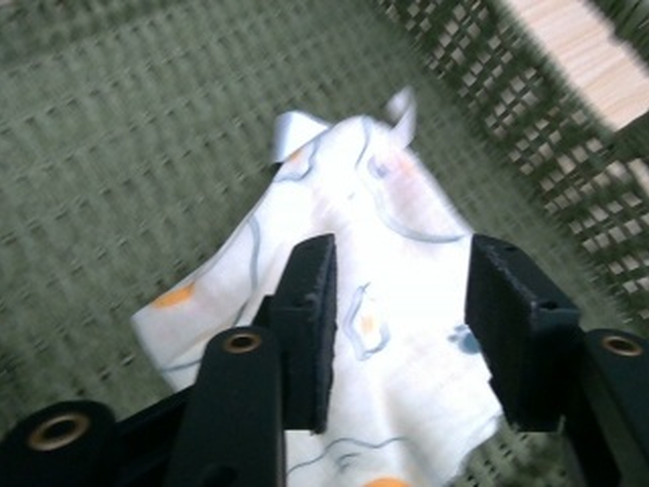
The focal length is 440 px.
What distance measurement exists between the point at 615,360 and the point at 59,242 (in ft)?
0.730

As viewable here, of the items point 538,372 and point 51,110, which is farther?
point 51,110

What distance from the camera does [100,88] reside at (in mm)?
235

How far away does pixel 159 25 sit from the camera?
0.813 feet

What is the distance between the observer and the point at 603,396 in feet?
0.187

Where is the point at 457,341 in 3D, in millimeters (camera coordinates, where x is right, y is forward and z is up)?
(61, 197, -45)

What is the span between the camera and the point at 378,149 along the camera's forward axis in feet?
0.695

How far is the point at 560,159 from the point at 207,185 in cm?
17.2

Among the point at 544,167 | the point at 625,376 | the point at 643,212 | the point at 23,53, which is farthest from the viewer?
the point at 23,53

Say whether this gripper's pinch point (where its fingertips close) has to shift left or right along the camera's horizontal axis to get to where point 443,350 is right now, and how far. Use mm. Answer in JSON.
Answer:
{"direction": "right", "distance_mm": 34}

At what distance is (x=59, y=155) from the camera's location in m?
0.223

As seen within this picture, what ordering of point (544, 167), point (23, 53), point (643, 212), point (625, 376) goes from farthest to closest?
point (23, 53) > point (544, 167) > point (643, 212) > point (625, 376)

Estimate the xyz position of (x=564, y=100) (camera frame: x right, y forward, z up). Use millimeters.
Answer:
(104, 180, 62)

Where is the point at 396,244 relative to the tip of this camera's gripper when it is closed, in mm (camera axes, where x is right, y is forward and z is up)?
(14, 93, 7)

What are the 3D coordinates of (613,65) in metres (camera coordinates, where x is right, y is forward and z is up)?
(0.191, 0.273, 0.118)

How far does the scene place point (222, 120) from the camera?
235 millimetres

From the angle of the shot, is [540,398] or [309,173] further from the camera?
[309,173]

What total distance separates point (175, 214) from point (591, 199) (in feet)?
0.654

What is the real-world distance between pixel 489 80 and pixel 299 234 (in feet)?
0.401

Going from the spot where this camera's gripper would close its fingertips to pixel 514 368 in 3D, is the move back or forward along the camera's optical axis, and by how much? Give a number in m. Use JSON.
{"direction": "back", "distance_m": 0.036}

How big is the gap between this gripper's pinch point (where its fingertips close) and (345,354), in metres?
0.090

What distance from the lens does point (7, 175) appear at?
0.218m

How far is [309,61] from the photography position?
0.814ft

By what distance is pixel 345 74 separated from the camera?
0.248 m

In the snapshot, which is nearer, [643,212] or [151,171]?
[643,212]

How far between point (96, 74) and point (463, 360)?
0.761 ft

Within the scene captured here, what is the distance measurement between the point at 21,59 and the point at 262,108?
121mm
